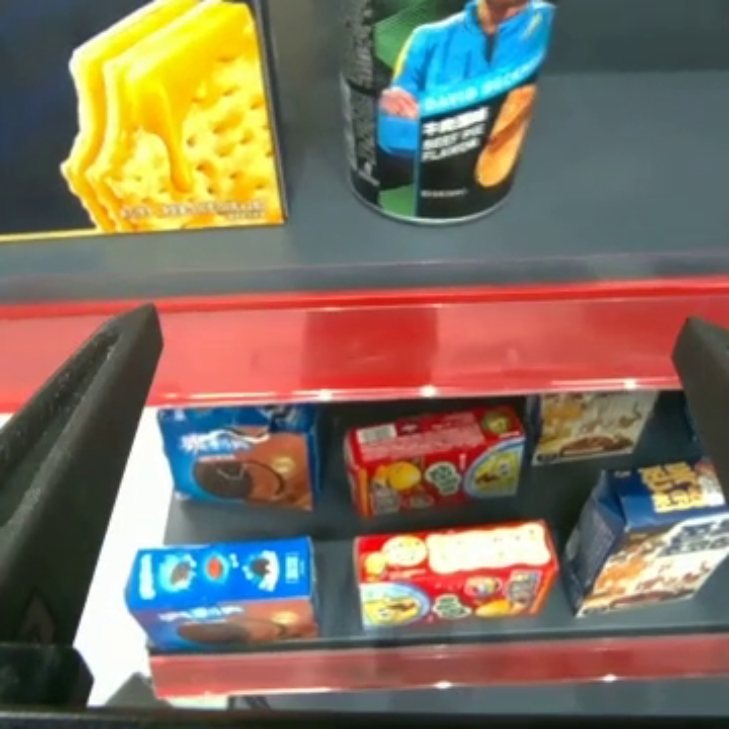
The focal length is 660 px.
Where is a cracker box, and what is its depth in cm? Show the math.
Location: (456, 574)
Edge pixels: (359, 583), (555, 566)
Apparent size = √((555 - 359)² + (583 - 566)²) = 197 px
True size ≈ 14.1 cm
Distance = focal length × true size / apparent size = 660 × 14.1 / 197 = 47.2 cm
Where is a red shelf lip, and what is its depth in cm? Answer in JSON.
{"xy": [721, 655], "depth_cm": 51.7}
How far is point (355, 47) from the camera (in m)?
0.205
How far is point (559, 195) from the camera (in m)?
0.252
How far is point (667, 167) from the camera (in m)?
0.263
